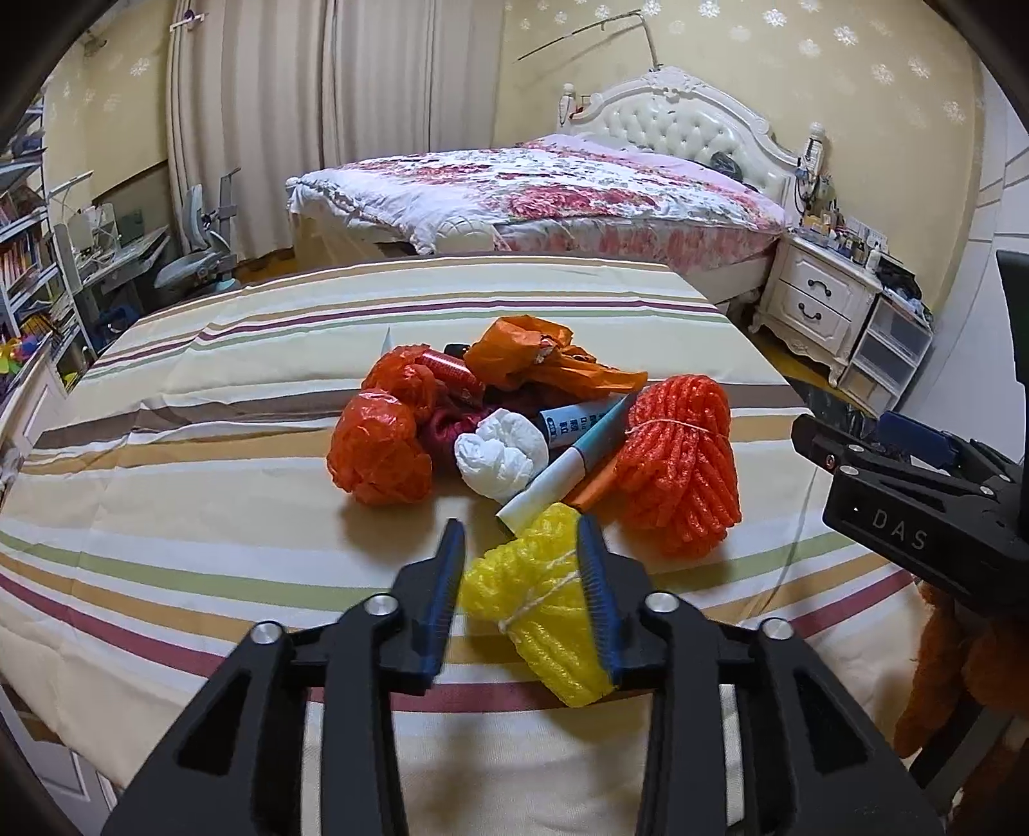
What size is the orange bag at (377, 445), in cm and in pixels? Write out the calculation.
Physical size ≈ 5.1 cm
Opposite edges: (374, 389), (381, 504)
Size in the image = √((381 − 374)² + (504 − 389)²) = 115 px
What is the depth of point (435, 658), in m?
0.07
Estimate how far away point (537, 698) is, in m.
0.12
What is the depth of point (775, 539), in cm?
17.3
